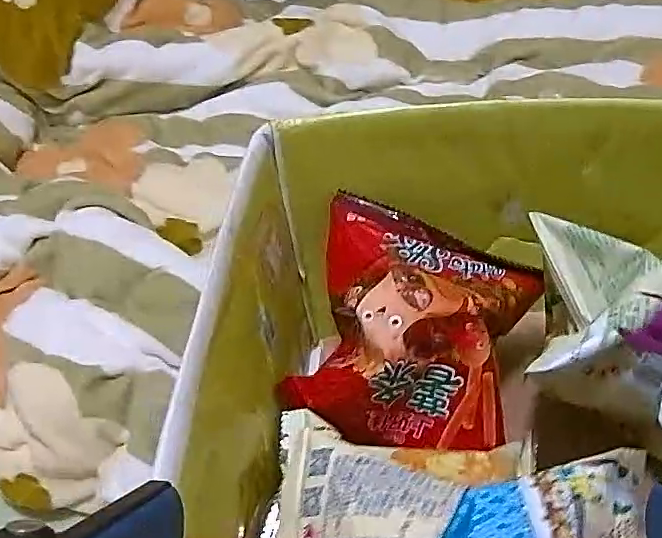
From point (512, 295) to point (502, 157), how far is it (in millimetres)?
74

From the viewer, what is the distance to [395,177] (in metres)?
0.36

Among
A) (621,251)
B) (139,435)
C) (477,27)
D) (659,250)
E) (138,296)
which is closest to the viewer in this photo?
(621,251)

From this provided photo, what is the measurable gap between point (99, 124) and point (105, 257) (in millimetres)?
363

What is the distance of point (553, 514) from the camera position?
0.20 meters

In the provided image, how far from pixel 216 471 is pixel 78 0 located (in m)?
0.93

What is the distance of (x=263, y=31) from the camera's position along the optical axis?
1.01 m

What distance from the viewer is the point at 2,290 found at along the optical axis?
0.69 meters

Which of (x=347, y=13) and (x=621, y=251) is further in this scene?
(x=347, y=13)

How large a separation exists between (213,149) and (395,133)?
58.0 cm

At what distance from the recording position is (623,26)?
995 millimetres

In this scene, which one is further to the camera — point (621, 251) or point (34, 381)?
point (34, 381)

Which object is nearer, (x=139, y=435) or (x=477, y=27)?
(x=139, y=435)

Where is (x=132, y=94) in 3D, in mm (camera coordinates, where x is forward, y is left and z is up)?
(979, 273, 238)

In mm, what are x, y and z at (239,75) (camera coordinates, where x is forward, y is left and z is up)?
(982, 126, 260)

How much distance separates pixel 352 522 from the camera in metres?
0.21

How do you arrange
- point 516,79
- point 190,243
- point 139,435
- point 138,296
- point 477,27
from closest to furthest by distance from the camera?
point 139,435 → point 138,296 → point 190,243 → point 516,79 → point 477,27

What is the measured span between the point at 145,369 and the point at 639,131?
424 millimetres

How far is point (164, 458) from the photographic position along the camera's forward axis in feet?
0.70

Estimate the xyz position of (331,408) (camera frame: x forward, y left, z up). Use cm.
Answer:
(31.1, 0.0, -5.8)

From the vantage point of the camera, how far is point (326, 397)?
31.3 cm

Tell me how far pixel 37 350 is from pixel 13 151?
421mm

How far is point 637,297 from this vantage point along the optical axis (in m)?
0.28
